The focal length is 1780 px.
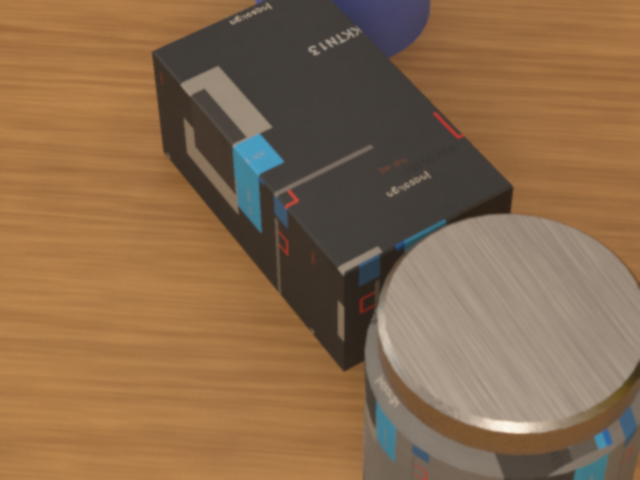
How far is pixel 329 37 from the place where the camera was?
678mm

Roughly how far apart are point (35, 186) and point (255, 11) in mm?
113

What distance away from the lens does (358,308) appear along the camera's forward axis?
624mm

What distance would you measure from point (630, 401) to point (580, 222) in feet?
0.647

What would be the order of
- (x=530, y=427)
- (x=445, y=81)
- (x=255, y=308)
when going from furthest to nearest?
1. (x=445, y=81)
2. (x=255, y=308)
3. (x=530, y=427)

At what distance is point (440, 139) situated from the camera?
2.111ft

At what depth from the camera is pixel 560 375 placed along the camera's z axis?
1.630ft

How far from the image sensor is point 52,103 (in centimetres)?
73.8

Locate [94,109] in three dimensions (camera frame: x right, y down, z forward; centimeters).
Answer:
(-9.3, -5.4, 73.5)

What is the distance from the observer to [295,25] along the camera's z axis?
0.682 m

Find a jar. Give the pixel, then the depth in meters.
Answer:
(504, 357), 0.501 meters

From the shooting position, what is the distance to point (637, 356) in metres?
0.501

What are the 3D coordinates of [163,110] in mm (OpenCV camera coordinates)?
(-61, -51, 694)

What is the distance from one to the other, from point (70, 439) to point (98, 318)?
0.177 feet

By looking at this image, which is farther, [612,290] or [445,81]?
[445,81]

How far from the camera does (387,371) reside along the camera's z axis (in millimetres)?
509

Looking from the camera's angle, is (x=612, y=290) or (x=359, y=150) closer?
(x=612, y=290)

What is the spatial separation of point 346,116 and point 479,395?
18.5 cm
